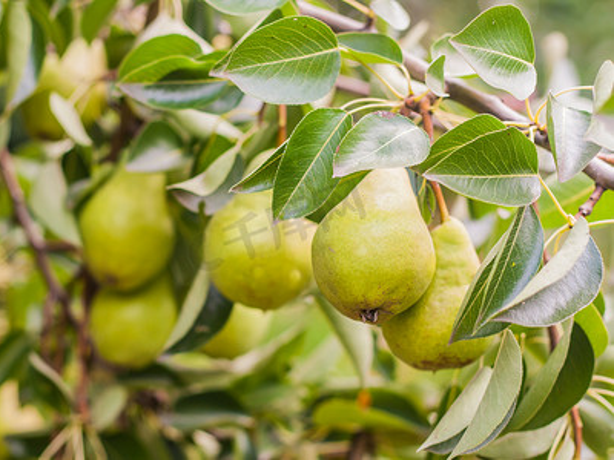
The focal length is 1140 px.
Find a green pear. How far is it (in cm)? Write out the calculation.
Position in the image: (375, 249)
Edge pixels: (361, 319), (390, 169)
Apparent size = sqrt((390 - 361)^2 + (319 - 169)^2) = 153 px
Actual size ≈ 8.0 cm
Distance = focal length * actual size / apparent size = 1140 * 8.0 / 153 = 59.6 cm
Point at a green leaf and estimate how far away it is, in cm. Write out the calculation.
Position in the image: (501, 276)
Edge pixels: (462, 339), (536, 213)
Apparent size = sqrt((536 - 462)^2 + (339 - 213)^2) = 146 px
Actual size ≈ 7.3 cm
Distance = focal length * actual size / apparent size = 1140 * 7.3 / 146 = 57.0 cm
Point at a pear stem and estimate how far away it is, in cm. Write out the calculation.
Position in the image: (432, 138)
Edge pixels: (424, 97), (442, 223)
Apparent size = sqrt((442 - 424)^2 + (223 - 97)^2) = 127 px
Actual size ≈ 7.1 cm
Distance = focal length * actual size / apparent size = 1140 * 7.1 / 127 = 63.7 cm
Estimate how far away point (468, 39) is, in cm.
60.7
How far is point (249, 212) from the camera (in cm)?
69.8
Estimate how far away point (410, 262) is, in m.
0.591
